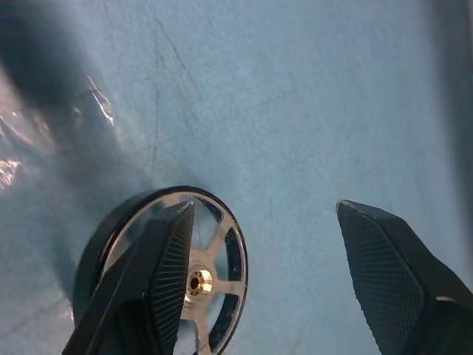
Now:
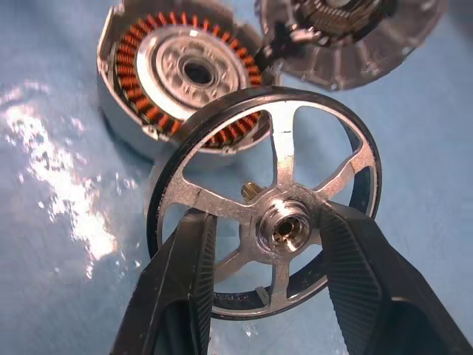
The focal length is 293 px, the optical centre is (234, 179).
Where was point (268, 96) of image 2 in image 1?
moved
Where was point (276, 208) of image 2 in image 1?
moved
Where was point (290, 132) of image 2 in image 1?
moved
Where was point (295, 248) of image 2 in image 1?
moved
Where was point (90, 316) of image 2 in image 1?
out of view
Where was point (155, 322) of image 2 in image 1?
on the gripper
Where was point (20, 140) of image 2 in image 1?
out of view
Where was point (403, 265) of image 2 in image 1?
on the gripper
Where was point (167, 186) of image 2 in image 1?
moved
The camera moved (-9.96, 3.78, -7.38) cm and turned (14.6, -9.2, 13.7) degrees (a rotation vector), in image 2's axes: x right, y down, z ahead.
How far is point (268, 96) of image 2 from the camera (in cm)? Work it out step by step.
Same point in image 1: it moved, so can't triangulate
Depth by eye ≈ 8.4 cm
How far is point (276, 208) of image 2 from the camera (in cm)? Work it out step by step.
Same point in image 1: it moved, so can't triangulate
Depth by eye ≈ 9.1 cm
